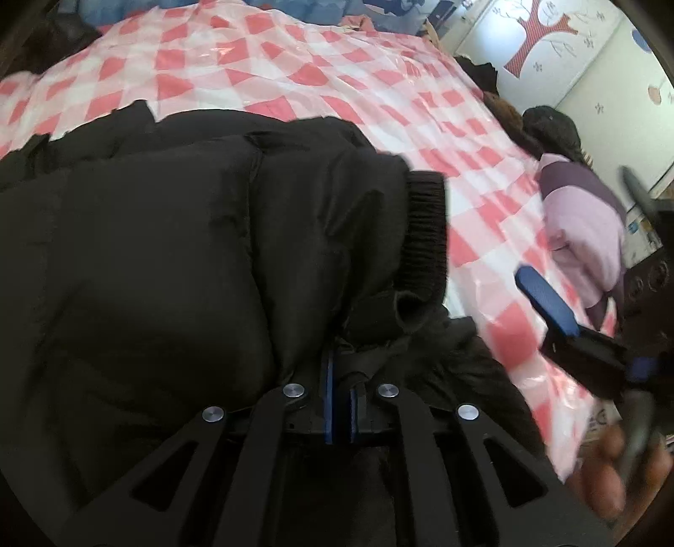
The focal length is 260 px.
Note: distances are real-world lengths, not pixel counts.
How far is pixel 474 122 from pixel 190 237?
0.750 metres

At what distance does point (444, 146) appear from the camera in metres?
0.381

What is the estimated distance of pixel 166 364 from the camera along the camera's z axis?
0.261 ft

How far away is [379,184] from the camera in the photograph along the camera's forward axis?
116 millimetres

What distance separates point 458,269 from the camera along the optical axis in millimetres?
238

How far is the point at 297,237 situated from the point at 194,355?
0.210 feet

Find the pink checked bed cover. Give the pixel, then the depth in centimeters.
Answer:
(294, 54), 35.5 centimeters

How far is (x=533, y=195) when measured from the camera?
0.464 metres

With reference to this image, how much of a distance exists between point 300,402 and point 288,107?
0.331 meters

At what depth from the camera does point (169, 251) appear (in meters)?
0.086

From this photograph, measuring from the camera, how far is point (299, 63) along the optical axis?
0.346 meters

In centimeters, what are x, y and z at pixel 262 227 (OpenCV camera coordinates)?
(-3.2, -2.1, 11.4)

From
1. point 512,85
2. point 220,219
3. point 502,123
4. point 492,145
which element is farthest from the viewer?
point 512,85

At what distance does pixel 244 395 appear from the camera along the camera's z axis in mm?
96

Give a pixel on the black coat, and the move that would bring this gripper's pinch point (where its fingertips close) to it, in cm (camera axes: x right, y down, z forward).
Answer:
(169,252), offset (-6.3, -4.3, -4.5)

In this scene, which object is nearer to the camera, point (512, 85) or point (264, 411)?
point (264, 411)

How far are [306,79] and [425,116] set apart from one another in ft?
0.774

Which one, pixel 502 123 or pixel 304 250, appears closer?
pixel 304 250

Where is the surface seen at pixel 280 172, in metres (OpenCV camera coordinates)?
(-0.027, -0.051, 0.122)
